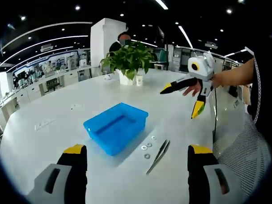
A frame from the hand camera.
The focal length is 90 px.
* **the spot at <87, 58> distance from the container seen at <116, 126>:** 190.7 in
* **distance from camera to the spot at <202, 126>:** 11.5 in
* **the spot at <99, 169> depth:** 6.5 in
